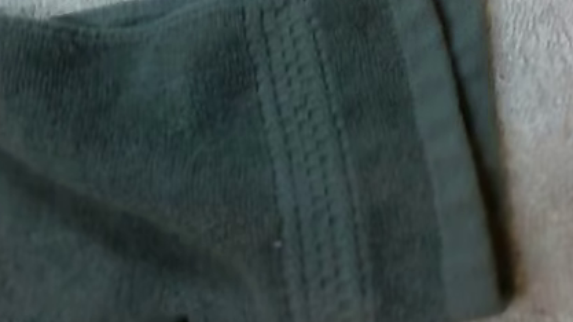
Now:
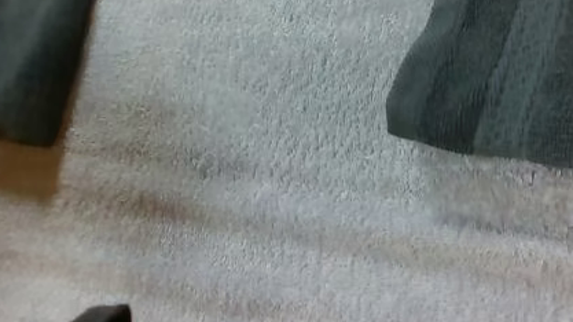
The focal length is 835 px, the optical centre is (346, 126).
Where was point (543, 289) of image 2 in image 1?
out of view
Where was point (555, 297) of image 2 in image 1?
out of view
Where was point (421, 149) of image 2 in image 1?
out of view
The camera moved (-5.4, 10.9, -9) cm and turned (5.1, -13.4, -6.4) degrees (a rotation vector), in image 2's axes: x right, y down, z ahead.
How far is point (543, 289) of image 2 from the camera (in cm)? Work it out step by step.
Match in image 1: out of view, so can't triangulate
Depth by eye ≈ 35.9 cm
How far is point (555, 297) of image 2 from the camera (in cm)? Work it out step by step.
Match in image 1: out of view, so can't triangulate
Depth by eye ≈ 35.5 cm
